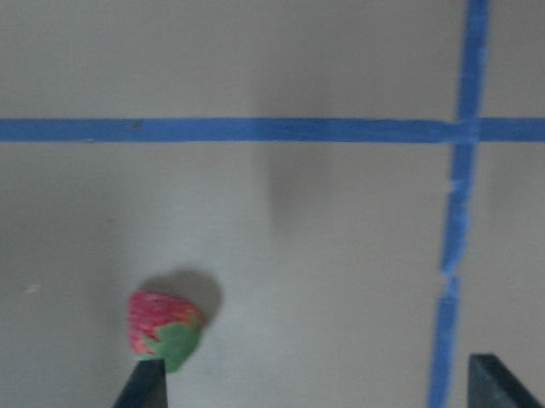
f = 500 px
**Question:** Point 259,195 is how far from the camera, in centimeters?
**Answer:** 21.2 centimeters or so.

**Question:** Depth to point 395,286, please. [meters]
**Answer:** It's 0.217 meters away.

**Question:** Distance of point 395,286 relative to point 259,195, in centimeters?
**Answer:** The distance is about 7.2 centimeters.

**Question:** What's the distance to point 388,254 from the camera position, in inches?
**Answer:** Roughly 8.4 inches.

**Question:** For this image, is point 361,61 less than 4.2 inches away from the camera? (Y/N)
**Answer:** N

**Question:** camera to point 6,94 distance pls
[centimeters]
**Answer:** It's 20.7 centimeters away.

